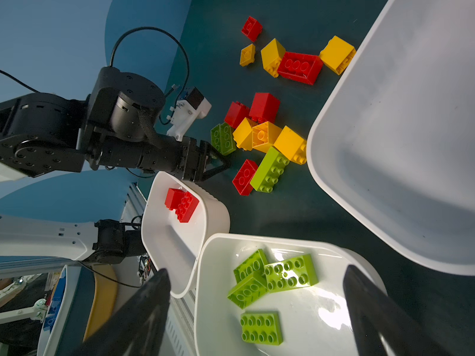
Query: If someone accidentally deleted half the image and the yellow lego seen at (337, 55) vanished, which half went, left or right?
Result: right
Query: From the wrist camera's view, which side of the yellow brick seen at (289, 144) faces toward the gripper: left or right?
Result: left
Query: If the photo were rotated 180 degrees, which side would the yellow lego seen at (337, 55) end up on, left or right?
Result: left
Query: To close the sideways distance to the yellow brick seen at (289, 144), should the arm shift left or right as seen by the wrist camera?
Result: right
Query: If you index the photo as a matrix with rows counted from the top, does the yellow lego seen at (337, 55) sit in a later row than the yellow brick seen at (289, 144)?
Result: no
